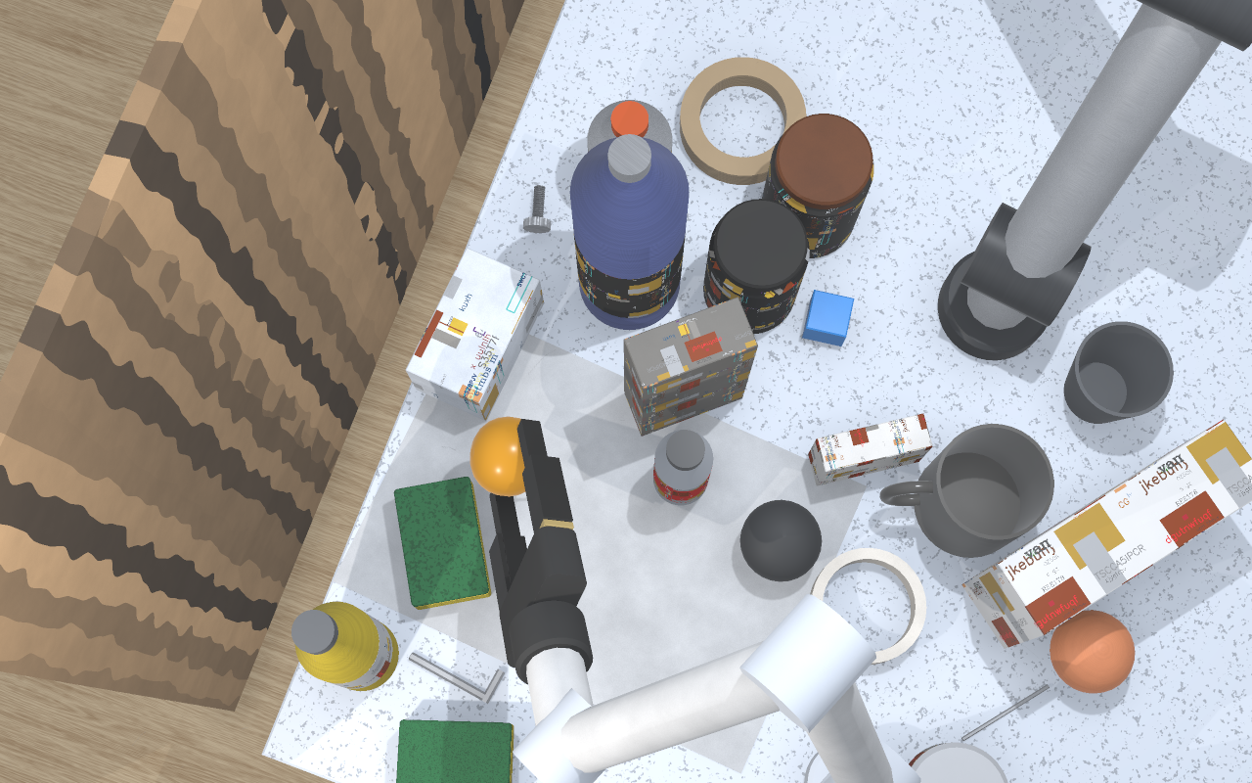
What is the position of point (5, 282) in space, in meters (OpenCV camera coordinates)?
(-0.845, -0.148, 2.351)

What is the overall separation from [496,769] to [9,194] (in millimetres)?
1376

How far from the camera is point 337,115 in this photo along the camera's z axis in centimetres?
176.5

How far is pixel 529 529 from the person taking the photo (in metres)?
1.451

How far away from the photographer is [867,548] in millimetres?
1423

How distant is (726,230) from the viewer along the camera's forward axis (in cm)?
136.3

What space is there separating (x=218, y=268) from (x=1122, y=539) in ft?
2.702

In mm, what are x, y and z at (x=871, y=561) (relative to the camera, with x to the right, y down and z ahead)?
(204, 141, 1433)

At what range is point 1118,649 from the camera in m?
1.365

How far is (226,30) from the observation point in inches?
54.79

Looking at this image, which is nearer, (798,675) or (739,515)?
(798,675)

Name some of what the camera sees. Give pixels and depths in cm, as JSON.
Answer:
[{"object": "ball", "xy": [781, 540], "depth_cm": 138.2}, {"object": "bolt", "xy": [537, 214], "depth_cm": 149.6}]

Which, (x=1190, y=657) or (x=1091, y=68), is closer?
(x=1190, y=657)

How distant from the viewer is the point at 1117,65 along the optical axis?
1.133m

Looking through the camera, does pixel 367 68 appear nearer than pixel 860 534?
No

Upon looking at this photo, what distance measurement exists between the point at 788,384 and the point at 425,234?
3.219 ft

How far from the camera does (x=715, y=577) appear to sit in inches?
56.76

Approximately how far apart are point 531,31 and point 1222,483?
4.549ft
